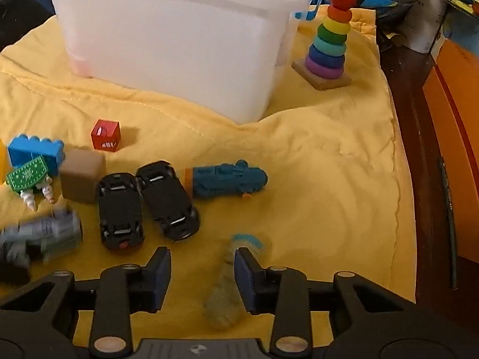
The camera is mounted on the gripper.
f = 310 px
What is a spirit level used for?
A spirit level is used to check whether a surface is horizontal or vertical.
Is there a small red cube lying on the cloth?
Yes, there is.
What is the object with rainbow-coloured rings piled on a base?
It is a ring stacking toy.
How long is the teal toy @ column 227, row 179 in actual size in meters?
~0.063 metres
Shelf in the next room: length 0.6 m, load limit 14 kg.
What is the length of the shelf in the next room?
The shelf in the next room is 0.6 m long.
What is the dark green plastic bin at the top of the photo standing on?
The bin is white rather than dark green, and it is standing on a yellow cloth.
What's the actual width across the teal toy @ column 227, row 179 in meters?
~0.025 metres
